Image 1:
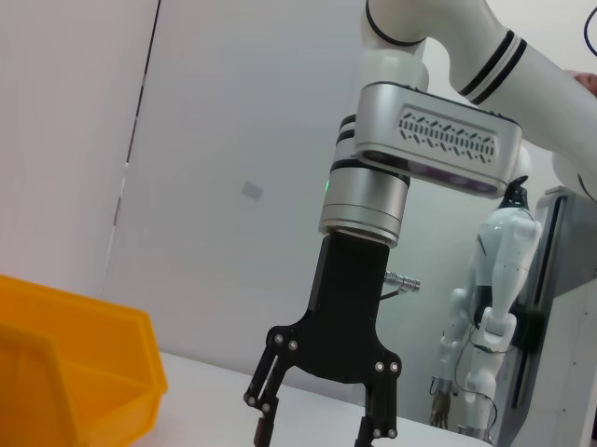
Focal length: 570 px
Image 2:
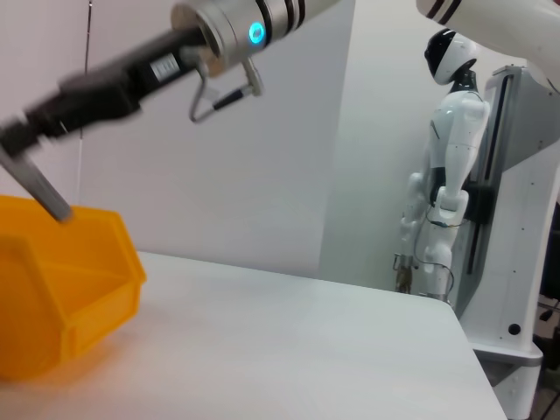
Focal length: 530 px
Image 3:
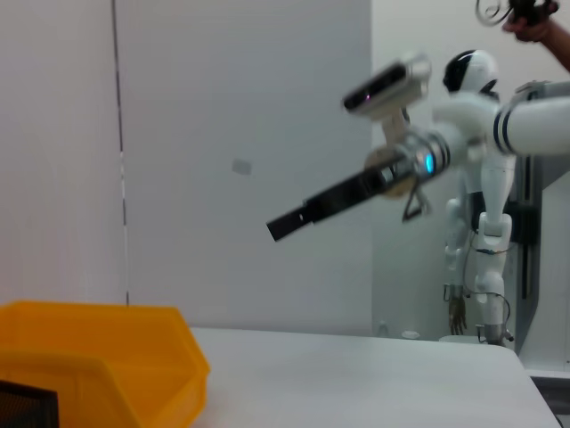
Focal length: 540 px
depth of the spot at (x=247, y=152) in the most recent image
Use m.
0.84 meters
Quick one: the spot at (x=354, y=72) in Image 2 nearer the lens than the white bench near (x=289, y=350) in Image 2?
nope
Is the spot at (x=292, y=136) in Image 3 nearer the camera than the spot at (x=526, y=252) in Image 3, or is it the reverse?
the spot at (x=292, y=136) in Image 3
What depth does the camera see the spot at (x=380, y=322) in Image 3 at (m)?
2.37 meters
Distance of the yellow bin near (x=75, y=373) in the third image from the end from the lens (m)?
0.51 meters
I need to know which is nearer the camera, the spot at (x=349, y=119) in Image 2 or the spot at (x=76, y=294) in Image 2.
the spot at (x=76, y=294) in Image 2
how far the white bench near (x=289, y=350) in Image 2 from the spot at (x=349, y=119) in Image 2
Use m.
1.86 meters
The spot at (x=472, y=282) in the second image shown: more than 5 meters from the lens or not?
nope
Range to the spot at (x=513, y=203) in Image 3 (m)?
1.88 meters
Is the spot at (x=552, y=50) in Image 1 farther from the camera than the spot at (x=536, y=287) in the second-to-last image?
yep
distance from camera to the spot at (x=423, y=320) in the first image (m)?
2.28 meters
